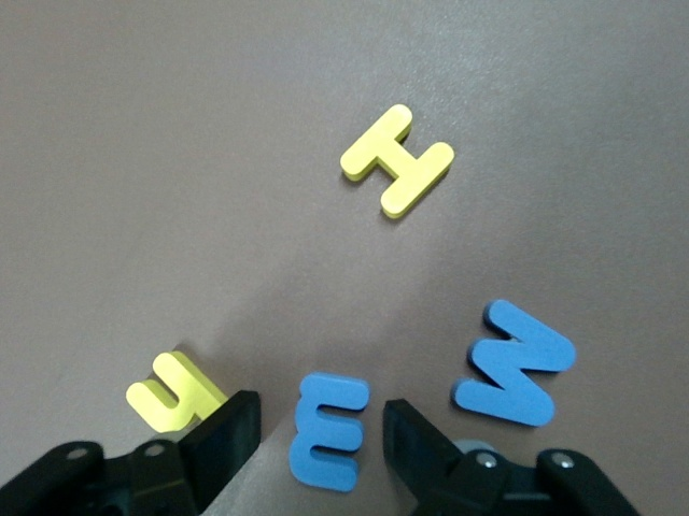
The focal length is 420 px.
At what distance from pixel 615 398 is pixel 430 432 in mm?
69

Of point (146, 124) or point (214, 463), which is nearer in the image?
point (214, 463)

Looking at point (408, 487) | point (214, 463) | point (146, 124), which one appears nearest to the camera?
point (408, 487)

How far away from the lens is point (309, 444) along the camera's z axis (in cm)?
14.1

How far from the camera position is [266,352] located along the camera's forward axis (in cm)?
15.3

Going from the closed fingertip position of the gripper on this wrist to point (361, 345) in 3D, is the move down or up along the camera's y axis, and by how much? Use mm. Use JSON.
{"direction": "up", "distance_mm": 32}

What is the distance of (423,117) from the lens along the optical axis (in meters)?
0.156

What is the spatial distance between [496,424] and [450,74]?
0.128 metres

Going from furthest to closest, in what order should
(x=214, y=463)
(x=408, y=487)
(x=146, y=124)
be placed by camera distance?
(x=146, y=124) > (x=214, y=463) > (x=408, y=487)

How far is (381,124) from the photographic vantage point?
0.148 meters

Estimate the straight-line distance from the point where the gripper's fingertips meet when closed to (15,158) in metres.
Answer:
0.164

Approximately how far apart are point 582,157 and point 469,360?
0.084m

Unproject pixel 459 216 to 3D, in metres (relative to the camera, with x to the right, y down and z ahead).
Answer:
(0.040, -0.017, 0.151)

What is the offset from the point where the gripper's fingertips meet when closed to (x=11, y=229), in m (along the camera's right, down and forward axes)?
(-0.125, -0.076, 0.002)

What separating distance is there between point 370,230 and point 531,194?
0.059m

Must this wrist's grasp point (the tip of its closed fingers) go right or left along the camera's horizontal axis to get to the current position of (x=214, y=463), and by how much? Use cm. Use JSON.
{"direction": "left", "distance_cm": 2.8}

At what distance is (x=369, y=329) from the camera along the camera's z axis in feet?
0.493

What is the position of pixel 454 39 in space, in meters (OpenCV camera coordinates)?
(0.041, -0.085, 0.157)

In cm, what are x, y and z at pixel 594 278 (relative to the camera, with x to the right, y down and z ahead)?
(8.6, 0.6, 14.5)

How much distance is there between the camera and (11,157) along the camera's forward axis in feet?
0.555

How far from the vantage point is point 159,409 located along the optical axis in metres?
0.146

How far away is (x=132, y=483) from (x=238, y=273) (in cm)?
7.7

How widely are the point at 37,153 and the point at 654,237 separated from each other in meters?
0.238

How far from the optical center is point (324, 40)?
162 millimetres

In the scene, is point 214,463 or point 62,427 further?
point 62,427

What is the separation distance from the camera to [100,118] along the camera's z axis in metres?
0.167
